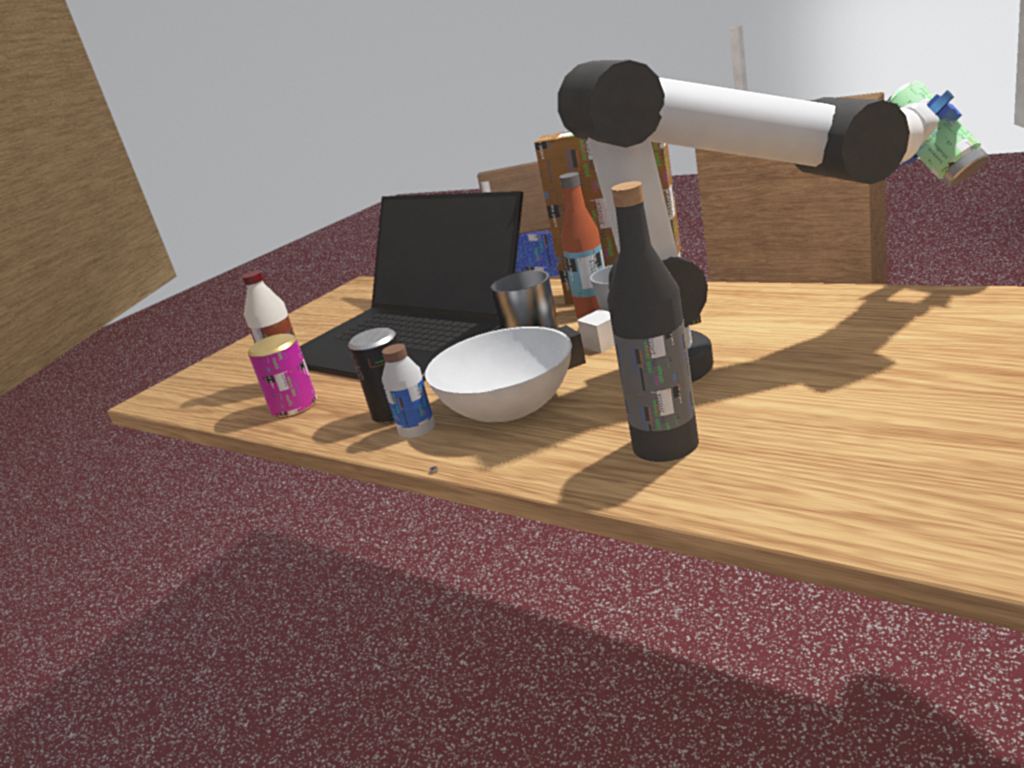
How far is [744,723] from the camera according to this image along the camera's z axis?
156.2 cm

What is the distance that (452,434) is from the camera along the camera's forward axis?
106.5 cm

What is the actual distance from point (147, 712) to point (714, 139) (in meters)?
1.83

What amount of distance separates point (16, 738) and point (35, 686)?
0.18 meters

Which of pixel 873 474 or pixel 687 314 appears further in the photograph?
pixel 687 314

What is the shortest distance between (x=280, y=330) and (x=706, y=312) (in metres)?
0.67

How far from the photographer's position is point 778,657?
5.537 feet

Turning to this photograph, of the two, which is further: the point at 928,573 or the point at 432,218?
the point at 432,218

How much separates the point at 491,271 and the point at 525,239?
8.789 feet

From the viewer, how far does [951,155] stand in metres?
1.07

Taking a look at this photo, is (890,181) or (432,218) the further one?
(890,181)

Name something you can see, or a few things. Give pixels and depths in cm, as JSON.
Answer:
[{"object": "mug", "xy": [525, 301], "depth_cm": 120.3}]

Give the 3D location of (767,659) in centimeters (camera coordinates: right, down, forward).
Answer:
(53.2, 57.4, 168.9)

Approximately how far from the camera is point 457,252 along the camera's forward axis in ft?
4.74

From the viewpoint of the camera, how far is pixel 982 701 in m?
1.50

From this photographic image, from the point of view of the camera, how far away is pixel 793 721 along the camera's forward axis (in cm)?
154.3

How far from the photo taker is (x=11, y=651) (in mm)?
2277

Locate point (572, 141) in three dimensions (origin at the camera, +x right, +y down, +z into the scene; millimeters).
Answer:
(95, -382, 1278)
